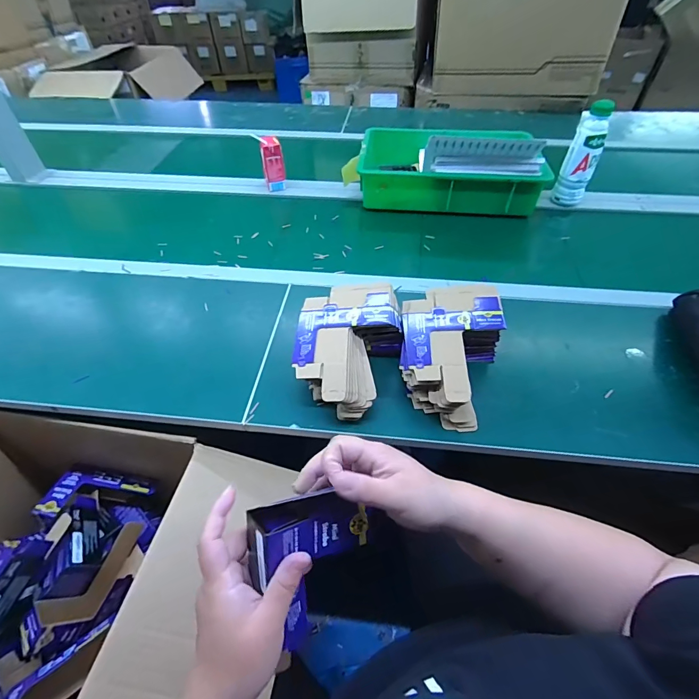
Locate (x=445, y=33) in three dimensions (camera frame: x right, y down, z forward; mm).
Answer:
(314, -1033, 1251)

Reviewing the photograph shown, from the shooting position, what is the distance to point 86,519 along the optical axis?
60.2cm

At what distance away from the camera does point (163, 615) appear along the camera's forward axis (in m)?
0.42

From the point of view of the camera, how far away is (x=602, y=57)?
45.72 inches

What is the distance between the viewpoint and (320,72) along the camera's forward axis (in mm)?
1441

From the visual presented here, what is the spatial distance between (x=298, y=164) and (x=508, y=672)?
1.83 metres

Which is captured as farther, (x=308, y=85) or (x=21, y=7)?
(x=21, y=7)

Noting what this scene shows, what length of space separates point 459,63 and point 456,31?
9.0cm

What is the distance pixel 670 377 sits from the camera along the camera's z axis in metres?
0.56

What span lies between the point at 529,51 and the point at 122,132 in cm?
135.3

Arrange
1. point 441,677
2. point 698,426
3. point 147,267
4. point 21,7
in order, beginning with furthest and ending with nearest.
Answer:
point 21,7, point 147,267, point 698,426, point 441,677

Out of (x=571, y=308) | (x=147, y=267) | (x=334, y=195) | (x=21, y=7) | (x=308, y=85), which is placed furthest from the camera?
(x=21, y=7)

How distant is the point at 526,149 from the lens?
0.74 meters

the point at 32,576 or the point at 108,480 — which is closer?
the point at 32,576

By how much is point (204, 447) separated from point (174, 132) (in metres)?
1.21

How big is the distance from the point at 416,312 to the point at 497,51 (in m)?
1.21

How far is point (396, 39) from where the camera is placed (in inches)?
52.02

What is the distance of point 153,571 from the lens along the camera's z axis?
1.441 ft

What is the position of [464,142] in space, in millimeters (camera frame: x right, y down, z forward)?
(222, -399, 740)

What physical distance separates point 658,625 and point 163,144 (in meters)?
1.62

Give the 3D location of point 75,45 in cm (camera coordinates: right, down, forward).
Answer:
(-139.6, -154.8, 195.0)

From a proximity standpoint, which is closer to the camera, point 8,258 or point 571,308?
point 571,308

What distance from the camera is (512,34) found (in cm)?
121.8
